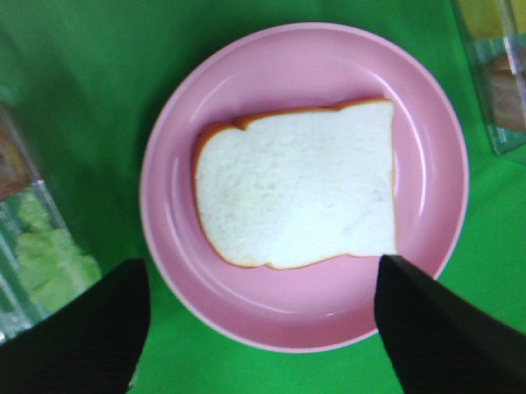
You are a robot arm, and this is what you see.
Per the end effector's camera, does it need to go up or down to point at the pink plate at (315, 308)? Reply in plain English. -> Camera frame says down.
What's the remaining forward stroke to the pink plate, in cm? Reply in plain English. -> Close to 13.3 cm.
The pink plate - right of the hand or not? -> Yes.
